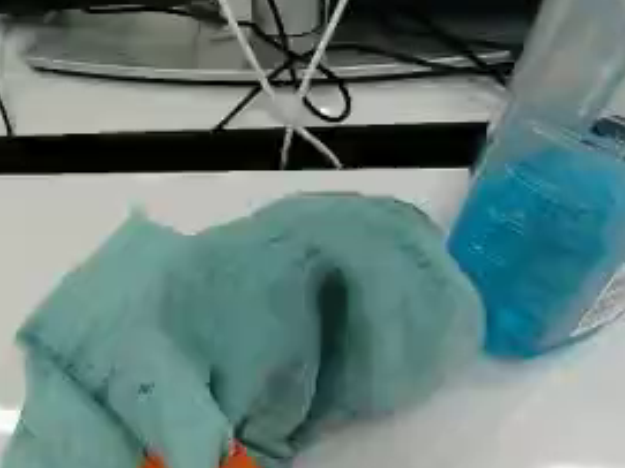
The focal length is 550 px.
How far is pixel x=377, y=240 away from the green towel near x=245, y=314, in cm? 5.6
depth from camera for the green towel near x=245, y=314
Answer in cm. 16.1
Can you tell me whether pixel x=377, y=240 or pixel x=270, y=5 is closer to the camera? pixel x=377, y=240
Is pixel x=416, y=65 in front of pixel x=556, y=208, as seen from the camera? no
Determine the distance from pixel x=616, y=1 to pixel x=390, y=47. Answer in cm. 20.6
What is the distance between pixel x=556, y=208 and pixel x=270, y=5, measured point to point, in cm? 21.6
